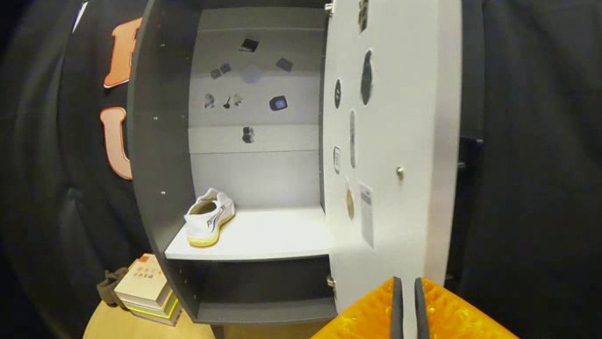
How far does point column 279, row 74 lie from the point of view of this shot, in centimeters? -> About 73.7 centimeters.
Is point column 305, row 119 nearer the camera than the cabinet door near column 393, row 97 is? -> Nope.
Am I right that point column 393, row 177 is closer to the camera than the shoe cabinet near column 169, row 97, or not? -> Yep.
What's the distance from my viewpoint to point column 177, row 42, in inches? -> About 22.4 inches.
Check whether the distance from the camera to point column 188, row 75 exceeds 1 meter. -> Nope.
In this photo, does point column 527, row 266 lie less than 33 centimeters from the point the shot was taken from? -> Nope.
